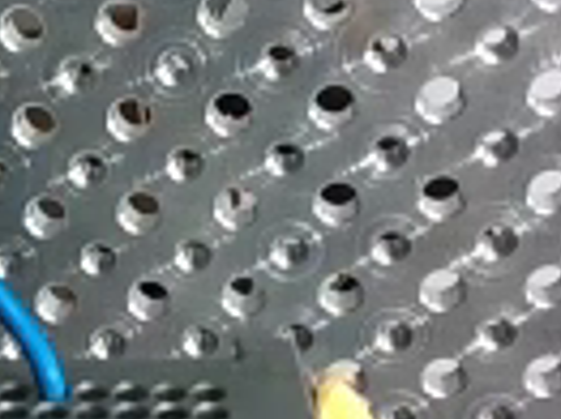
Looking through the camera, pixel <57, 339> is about 27.6 cm away.
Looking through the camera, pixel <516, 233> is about 26.5 cm away.
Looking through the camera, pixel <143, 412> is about 11.8 cm away.
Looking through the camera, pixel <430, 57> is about 25.3 cm away.
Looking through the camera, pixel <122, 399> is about 12.1 cm away.
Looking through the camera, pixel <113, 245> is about 26.8 cm away.
